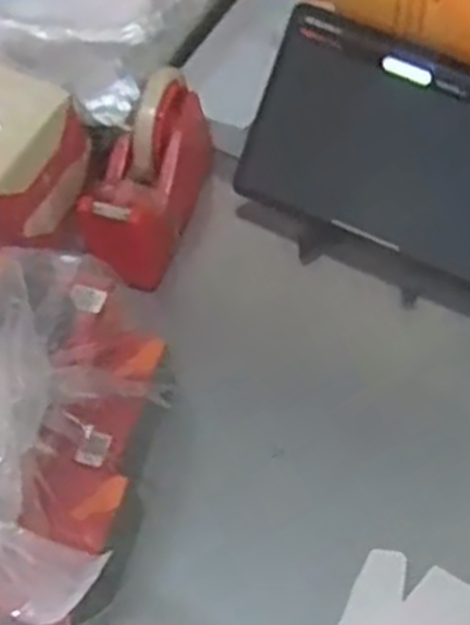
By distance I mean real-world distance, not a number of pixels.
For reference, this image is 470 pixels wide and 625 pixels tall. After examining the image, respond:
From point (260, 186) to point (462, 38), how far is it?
0.828ft

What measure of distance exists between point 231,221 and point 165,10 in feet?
0.584

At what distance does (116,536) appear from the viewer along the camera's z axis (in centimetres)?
66.7

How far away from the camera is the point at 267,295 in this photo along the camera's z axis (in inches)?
31.65

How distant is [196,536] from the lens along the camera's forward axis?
2.175 feet

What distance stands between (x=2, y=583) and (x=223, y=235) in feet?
1.455

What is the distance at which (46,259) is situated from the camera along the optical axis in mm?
673

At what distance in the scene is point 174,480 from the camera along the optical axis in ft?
2.232

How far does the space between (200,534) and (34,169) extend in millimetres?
304

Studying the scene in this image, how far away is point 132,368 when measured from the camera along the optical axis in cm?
68.9

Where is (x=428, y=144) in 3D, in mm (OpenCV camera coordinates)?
(158, -136, 774)

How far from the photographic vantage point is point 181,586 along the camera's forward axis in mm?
649

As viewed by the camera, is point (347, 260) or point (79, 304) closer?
point (79, 304)

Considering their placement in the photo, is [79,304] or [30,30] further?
[30,30]

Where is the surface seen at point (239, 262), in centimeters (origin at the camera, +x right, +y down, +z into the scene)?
(0.5, -4.2, 82.3)

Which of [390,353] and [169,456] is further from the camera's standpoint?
[390,353]

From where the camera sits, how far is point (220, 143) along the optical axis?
2.796 feet

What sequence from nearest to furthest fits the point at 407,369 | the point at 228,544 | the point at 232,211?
1. the point at 228,544
2. the point at 407,369
3. the point at 232,211

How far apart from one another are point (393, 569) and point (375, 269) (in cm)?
27.0

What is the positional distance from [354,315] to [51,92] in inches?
11.31

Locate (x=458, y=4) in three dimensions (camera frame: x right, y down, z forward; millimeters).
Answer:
(203, -277, 872)

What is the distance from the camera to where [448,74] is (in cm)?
76.1

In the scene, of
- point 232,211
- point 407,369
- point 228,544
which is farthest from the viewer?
point 232,211
